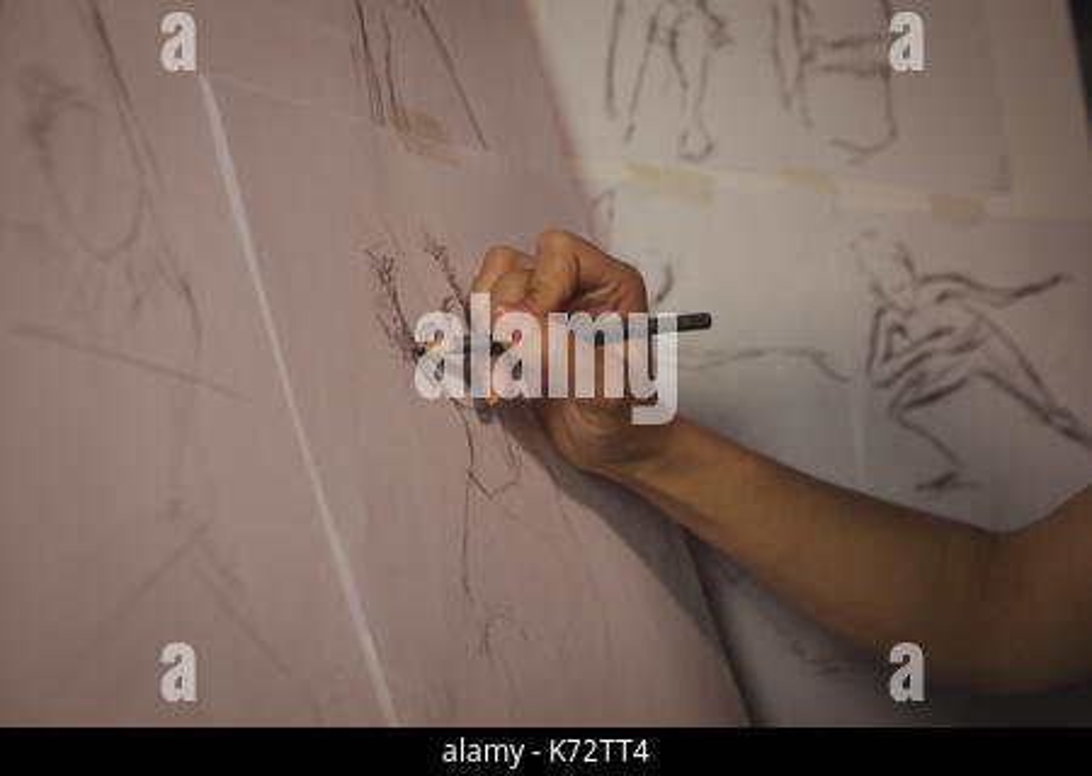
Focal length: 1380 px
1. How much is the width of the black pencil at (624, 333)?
8 millimeters.
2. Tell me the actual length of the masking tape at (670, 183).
51 millimeters.
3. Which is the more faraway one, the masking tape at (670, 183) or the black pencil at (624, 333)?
The masking tape.
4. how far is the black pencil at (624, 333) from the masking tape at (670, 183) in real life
220 millimeters.
